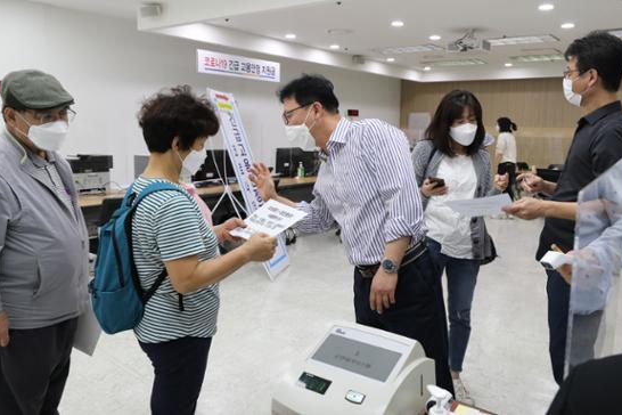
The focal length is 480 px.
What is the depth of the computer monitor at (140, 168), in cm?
548.4
